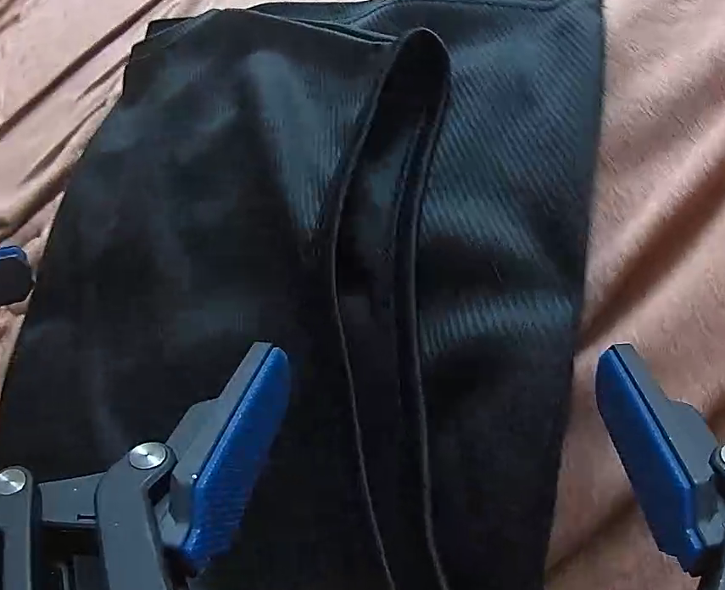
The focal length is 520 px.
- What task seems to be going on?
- A gripper seems to be handling or folding a black garment on a pinkish cloth.
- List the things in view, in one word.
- Fabric
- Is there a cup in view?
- No, there's no cup.
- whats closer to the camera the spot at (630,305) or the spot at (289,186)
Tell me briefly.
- The closer one is the spot at (630,305).
